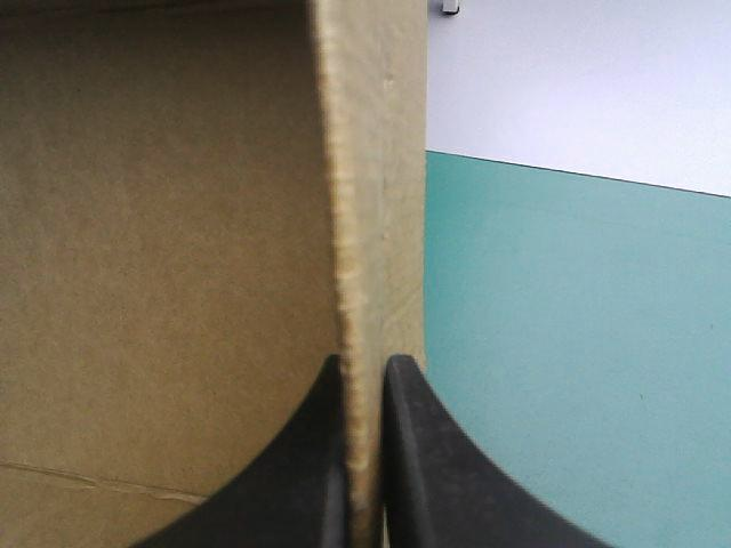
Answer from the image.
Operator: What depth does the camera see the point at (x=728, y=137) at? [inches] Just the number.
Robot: 27.2
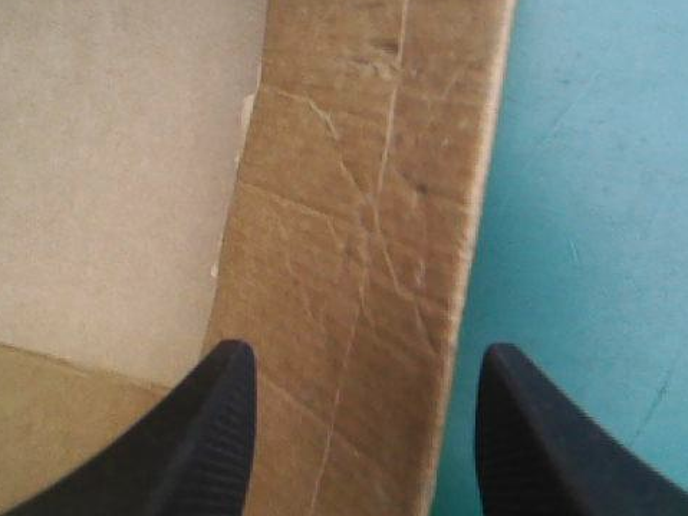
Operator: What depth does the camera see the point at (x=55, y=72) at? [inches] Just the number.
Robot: 10.5
